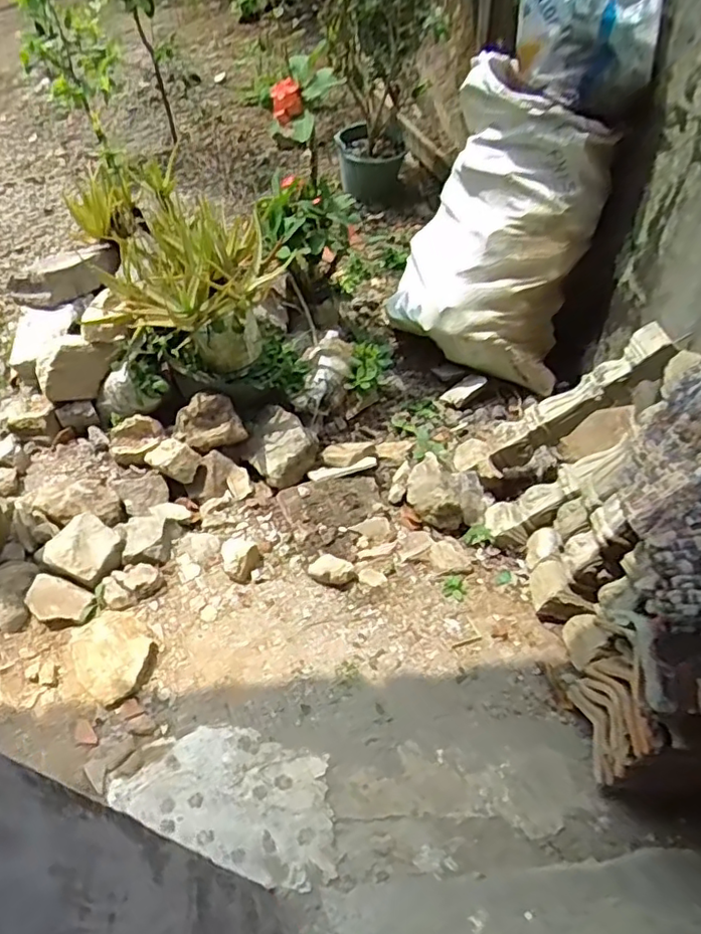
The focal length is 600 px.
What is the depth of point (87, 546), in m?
1.327
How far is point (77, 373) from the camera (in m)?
1.560
